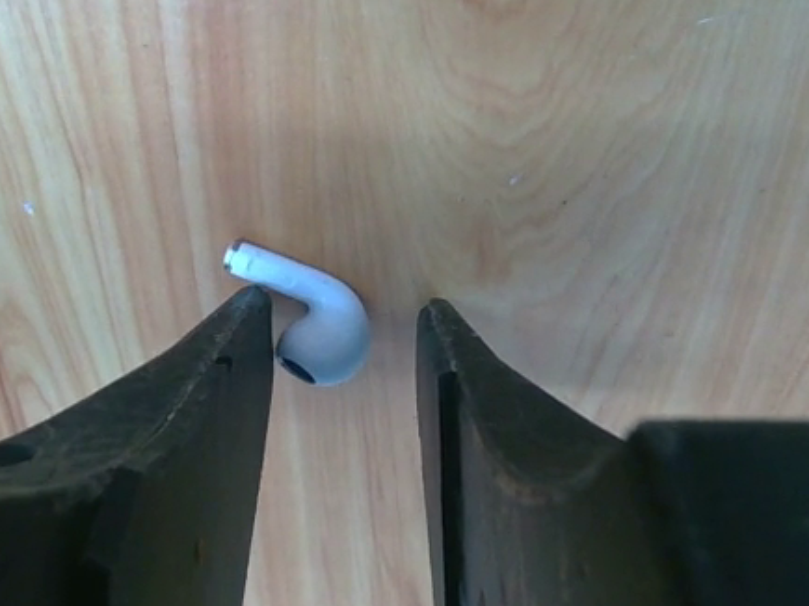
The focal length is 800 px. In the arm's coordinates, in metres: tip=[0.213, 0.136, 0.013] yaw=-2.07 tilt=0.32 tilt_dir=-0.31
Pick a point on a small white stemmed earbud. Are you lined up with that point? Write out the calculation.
Small white stemmed earbud: pixel (322, 333)
Spot straight below the gripper: (341, 310)
Gap right in the picture ~ -0.003 m
Gap up in the picture ~ -0.005 m
Picture right, in the arm's axes = (cos(yaw), sin(yaw)) = (cos(-2.07), sin(-2.07)) = (-0.479, -0.878)
Picture up, in the arm's axes = (-sin(yaw), cos(yaw)) = (0.878, -0.479)
Move = gap right * picture right + gap up * picture up = -0.003 * (-0.479, -0.878) + (-0.005) * (0.878, -0.479) = (-0.003, 0.005) m
Target = tip + move = (0.213, 0.136) + (-0.003, 0.005) = (0.210, 0.141) m
Distance to move = sqrt((-0.003)**2 + 0.005**2) = 0.006 m
Lined up (within 0.02 m)? 0.006 < 0.02, so yes
